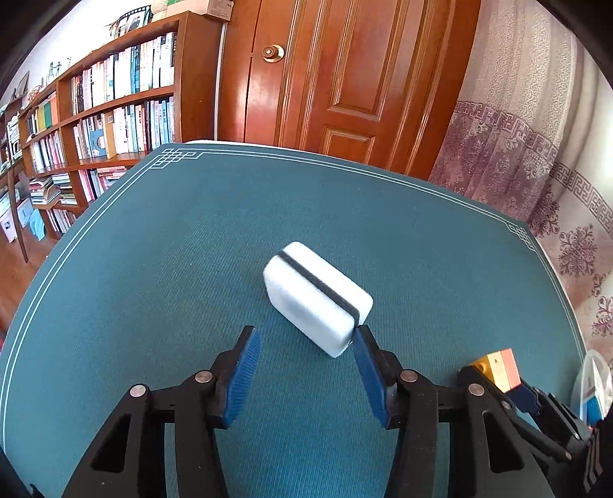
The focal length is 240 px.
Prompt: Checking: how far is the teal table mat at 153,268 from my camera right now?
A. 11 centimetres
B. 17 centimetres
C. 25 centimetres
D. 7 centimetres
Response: B

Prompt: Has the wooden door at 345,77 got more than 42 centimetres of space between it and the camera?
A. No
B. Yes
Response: B

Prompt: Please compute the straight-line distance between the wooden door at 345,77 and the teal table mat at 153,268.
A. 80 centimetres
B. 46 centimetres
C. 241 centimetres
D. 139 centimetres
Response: A

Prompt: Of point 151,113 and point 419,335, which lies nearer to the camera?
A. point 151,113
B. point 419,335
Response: B

